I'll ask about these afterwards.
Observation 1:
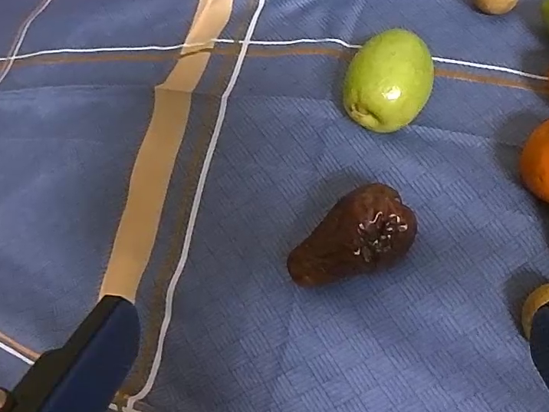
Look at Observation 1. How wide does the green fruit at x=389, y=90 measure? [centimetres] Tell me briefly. Probably around 3.9 centimeters.
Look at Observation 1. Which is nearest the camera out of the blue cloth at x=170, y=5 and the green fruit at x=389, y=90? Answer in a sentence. The nearer one is the green fruit.
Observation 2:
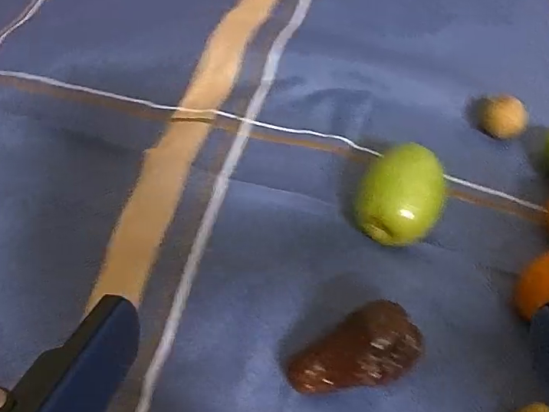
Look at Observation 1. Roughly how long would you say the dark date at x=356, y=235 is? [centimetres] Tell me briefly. Around 5.3 centimeters long.
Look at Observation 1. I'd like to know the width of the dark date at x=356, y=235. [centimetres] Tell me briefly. Best guess: 2.9 centimeters.
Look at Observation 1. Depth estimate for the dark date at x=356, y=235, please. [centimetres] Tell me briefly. 17.7 centimeters from the camera.
